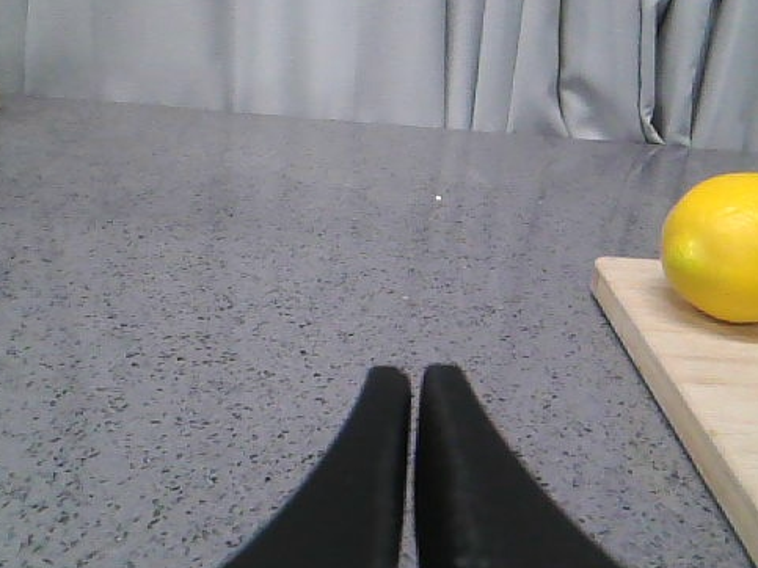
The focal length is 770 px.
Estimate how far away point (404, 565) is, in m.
0.092
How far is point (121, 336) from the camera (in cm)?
32.3
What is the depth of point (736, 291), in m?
0.313
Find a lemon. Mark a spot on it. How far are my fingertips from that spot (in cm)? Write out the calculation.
Where the fingertips would meet: at (414, 420), depth: about 11.6 cm
Lemon: at (752, 251), depth: about 31.0 cm
Ahead = object depth - fingertip depth = 31.0 - 11.6 = 19.4 cm
Right of the fingertips: about 13.4 cm
Down from the fingertips: about -1.3 cm
Straight-line distance = sqrt(ahead^2 + right^2 + down^2) = sqrt(19.4^2 + 13.4^2 + (-1.3)^2) = 23.6 cm
